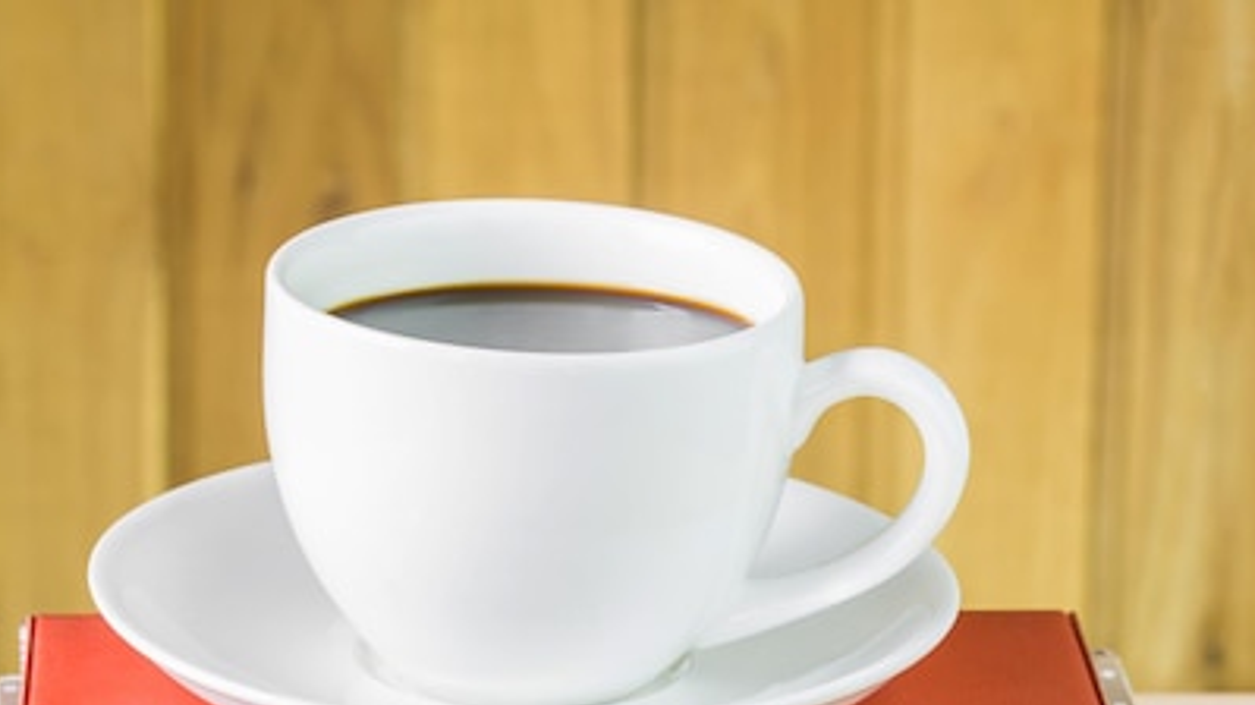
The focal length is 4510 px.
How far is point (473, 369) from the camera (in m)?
0.749
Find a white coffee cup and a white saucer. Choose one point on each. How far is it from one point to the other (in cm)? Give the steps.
White coffee cup: at (561, 451), depth ≈ 75.7 cm
White saucer: at (328, 697), depth ≈ 78.6 cm
Gap in the image plane ≈ 5.9 cm
Depth gap = 78.6 - 75.7 = 2.9 cm
Distance = √(gap in the image plane² + depth gap²) = √(5.9² + 2.9²) = 6.6 cm
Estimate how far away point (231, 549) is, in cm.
84.0
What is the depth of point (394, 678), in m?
0.800
